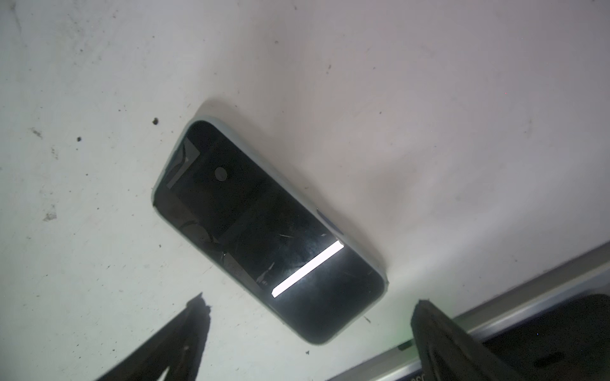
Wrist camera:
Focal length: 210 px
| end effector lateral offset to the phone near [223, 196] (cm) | left: 5.2 |
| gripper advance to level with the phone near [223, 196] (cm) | 5.6 |
